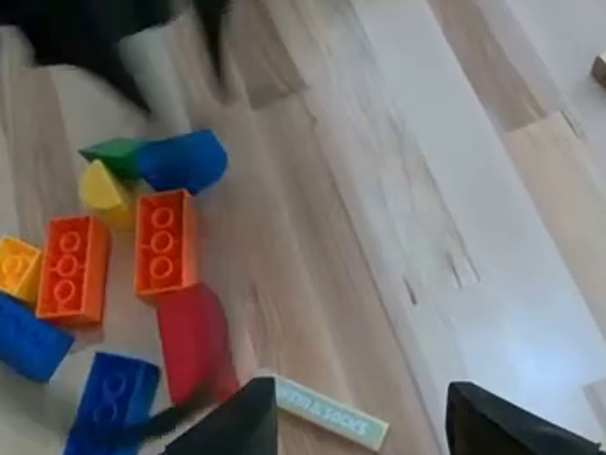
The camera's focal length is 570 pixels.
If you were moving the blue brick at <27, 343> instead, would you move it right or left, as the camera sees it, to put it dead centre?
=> right
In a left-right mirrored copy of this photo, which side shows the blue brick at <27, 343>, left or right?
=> right
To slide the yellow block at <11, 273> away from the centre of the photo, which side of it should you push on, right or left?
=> right
